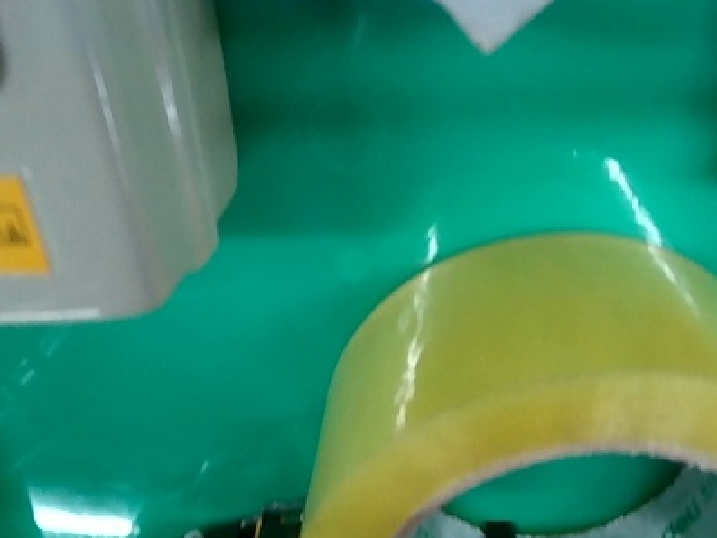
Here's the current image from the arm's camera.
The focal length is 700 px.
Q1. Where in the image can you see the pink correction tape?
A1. No pink correction tape in this image

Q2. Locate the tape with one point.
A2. (573, 351)

